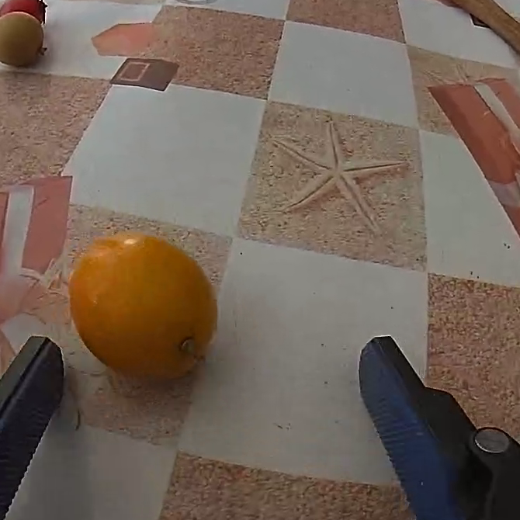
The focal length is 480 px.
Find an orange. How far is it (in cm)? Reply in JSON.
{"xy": [142, 300], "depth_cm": 9.9}
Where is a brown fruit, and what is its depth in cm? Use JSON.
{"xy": [17, 37], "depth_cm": 18.6}
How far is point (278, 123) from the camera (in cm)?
17.5
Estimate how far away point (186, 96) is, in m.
0.185
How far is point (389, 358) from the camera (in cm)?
10.0
